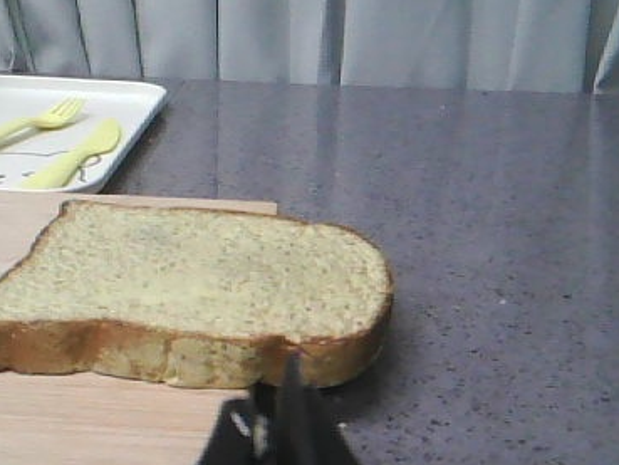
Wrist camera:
Horizontally, the bread located at [171, 294] is offset from the gripper to the left.
Depth-wise, along the approach, the bread located at [171, 294] lies in front of the fingers by 168 mm.
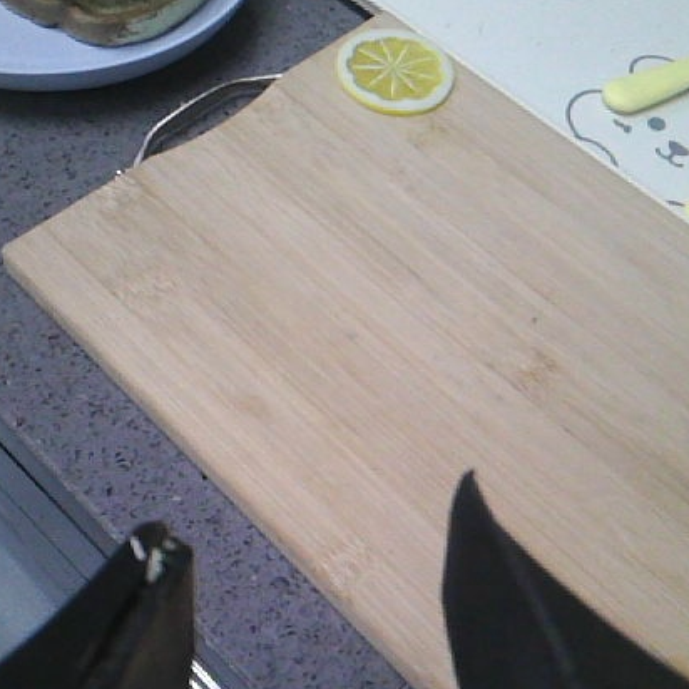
Horizontally, the bread located at [107, 7] is offset from the gripper to the left.
Depth-wise, along the approach, the lemon located at [393, 71] lies in front of the fingers by 333 mm.
